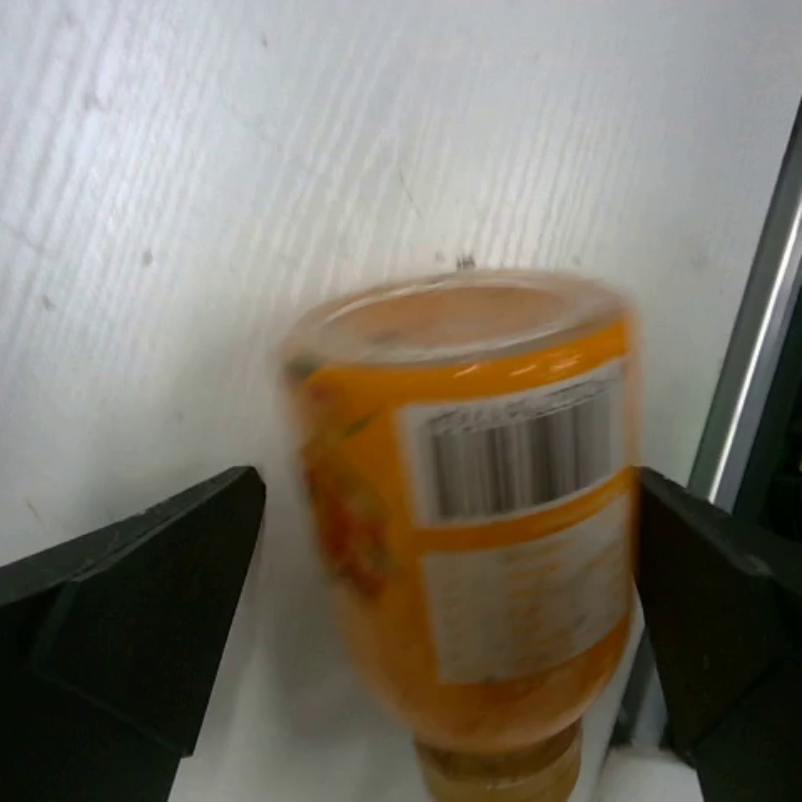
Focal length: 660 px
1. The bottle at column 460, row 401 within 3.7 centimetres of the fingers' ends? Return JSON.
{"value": false}
